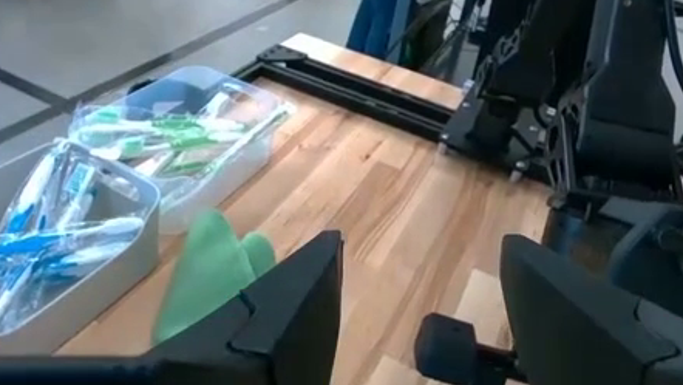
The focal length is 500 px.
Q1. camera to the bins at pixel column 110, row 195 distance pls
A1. 47.8cm

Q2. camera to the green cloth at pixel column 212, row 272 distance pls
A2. 46.9cm

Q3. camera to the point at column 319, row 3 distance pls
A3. 343.7cm

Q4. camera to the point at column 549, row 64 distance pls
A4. 56.5cm

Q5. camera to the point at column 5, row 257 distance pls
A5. 41.2cm

